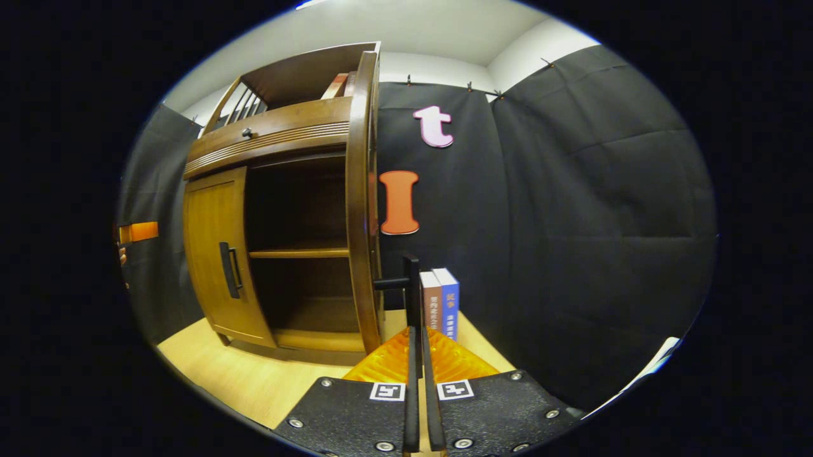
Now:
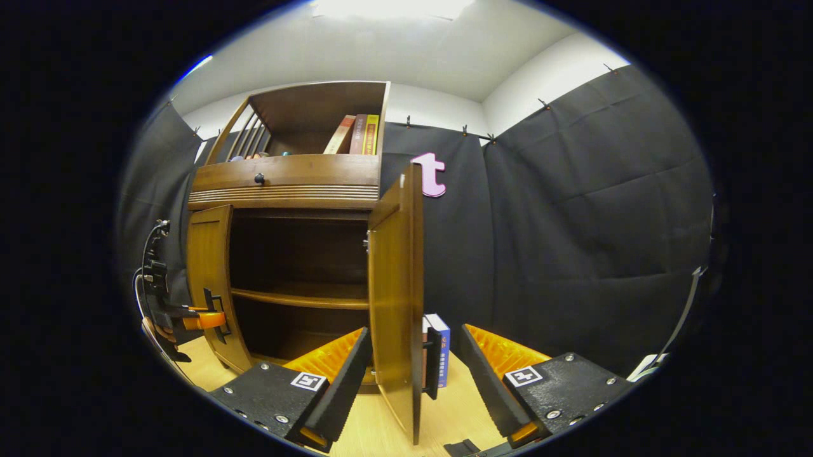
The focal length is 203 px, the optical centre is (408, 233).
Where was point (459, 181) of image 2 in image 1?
[467, 132]
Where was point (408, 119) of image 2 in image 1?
[408, 78]
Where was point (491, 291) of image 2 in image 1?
[507, 248]
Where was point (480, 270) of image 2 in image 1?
[495, 226]
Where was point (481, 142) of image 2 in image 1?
[488, 98]
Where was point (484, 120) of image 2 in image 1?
[491, 81]
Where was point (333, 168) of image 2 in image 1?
[320, 111]
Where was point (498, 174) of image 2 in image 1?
[508, 127]
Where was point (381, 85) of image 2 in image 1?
[371, 45]
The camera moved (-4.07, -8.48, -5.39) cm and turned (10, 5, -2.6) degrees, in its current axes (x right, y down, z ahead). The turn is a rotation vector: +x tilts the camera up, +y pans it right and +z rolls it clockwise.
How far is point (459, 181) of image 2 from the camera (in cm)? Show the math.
Match in image 1: (467, 132)
Lens distortion: too large to triangulate
Depth by eye ≈ 118.0 cm
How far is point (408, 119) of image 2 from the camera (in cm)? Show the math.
Match in image 1: (408, 78)
Lens distortion: too large to triangulate
Depth by eye ≈ 122.7 cm
